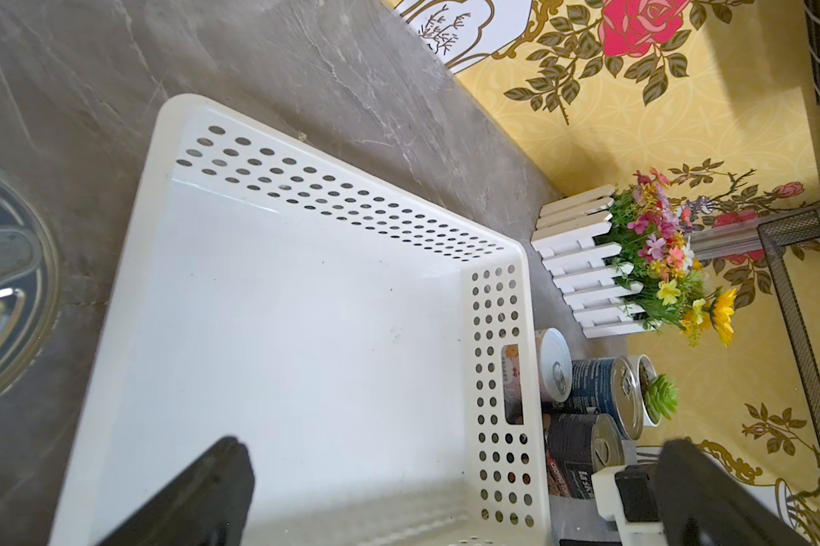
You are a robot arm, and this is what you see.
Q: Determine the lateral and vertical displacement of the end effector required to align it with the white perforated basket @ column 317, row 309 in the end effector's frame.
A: 10.1 cm left and 12.1 cm down
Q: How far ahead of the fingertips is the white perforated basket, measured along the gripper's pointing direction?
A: about 20.6 cm
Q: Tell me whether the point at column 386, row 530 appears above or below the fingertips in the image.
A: below
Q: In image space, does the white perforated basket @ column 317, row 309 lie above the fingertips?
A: yes
